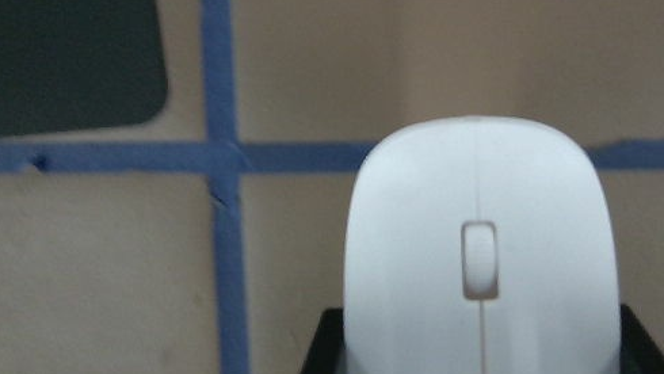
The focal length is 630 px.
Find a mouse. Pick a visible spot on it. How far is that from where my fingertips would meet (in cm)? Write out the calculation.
Where the fingertips would meet: at (475, 339), depth ~ 16.0 cm
Mouse: at (484, 324), depth ~ 12.7 cm
Ahead = object depth - fingertip depth = 12.7 - 16.0 = -3.3 cm
Right of the fingertips ~ -0.1 cm
Down from the fingertips ~ -1.5 cm
Total distance = sqrt(ahead**2 + right**2 + down**2) = sqrt((-3.3)**2 + (-0.1)**2 + (-1.5)**2) = 3.6 cm
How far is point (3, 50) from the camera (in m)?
0.195
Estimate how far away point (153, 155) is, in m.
0.200
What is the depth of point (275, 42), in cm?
19.7
